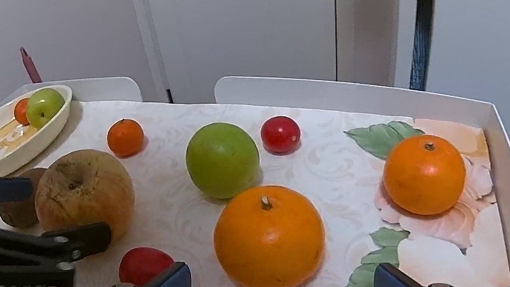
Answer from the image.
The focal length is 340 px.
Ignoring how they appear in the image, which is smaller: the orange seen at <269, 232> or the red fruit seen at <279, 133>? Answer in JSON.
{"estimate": "red fruit"}

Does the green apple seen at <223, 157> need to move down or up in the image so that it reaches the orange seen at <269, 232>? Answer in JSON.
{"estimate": "down"}

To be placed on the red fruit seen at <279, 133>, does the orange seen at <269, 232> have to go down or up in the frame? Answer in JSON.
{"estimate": "up"}

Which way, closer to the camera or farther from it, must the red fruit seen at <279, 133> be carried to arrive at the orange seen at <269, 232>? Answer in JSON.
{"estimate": "closer"}

